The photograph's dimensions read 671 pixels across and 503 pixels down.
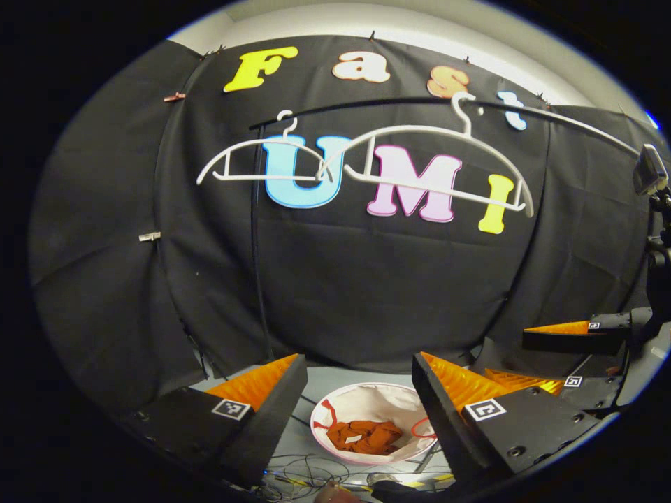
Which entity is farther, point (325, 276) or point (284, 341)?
point (284, 341)

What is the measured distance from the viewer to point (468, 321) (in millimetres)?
934

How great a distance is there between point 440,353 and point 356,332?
1.699 feet

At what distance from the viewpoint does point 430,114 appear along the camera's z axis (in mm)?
651

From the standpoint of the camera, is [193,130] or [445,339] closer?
[193,130]

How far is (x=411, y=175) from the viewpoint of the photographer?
0.725m

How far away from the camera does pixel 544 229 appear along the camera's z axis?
2.232 feet

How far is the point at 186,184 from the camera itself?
0.750 m

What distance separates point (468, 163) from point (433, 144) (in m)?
0.165

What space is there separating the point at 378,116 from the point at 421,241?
1.881ft

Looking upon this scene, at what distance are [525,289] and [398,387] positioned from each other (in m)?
0.775

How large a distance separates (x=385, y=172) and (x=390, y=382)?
1165mm

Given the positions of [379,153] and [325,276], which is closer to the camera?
[379,153]

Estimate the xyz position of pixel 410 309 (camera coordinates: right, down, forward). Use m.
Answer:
(0.334, 0.296, 0.933)

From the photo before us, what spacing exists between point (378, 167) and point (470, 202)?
39.2 cm

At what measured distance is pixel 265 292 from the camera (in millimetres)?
942

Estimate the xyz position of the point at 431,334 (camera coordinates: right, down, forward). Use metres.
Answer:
(0.476, 0.482, 0.980)

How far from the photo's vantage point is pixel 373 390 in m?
0.588

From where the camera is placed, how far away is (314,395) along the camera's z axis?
935mm

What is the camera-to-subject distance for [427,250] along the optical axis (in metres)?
0.825

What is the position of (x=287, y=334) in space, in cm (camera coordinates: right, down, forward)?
(-25.2, 47.5, 104.4)
